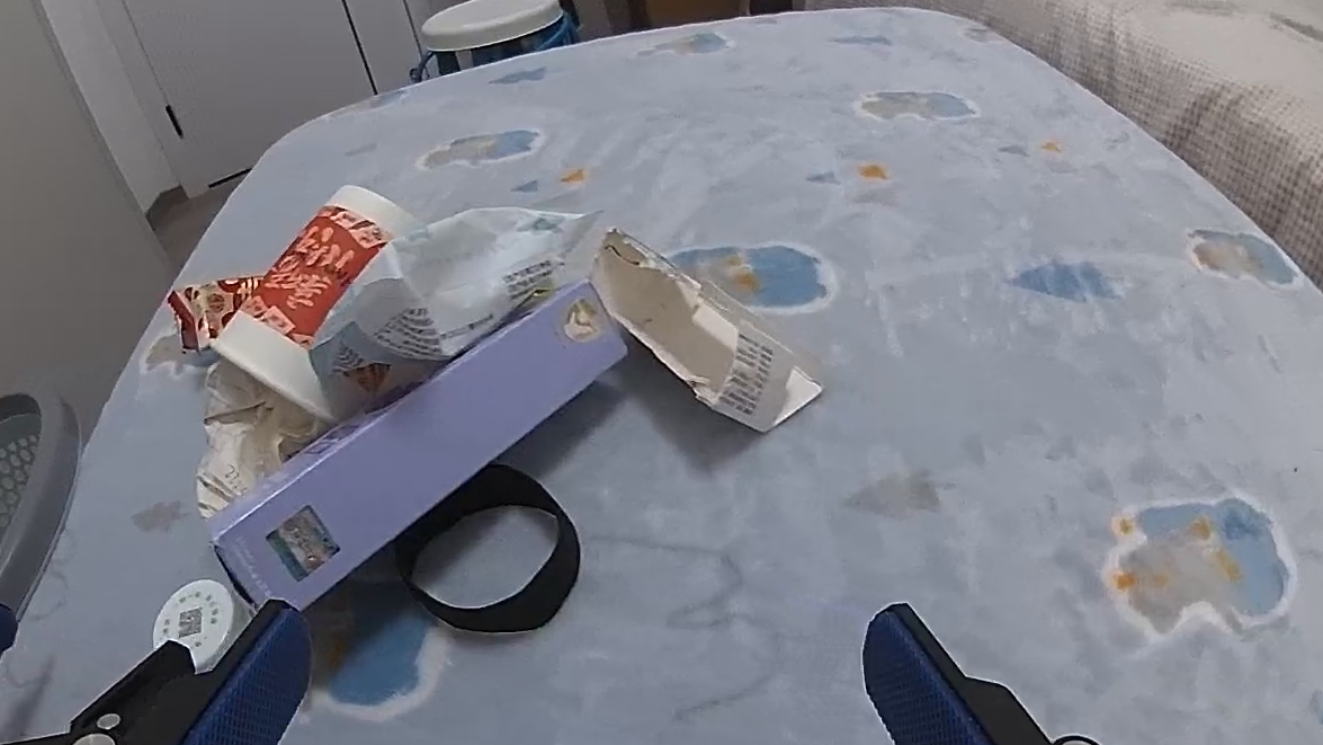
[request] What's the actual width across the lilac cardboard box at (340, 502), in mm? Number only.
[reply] 32
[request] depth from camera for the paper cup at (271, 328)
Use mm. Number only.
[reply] 222
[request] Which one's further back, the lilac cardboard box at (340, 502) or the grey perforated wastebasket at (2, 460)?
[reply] grey perforated wastebasket
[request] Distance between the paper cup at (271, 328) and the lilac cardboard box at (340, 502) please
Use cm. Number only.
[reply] 7.8
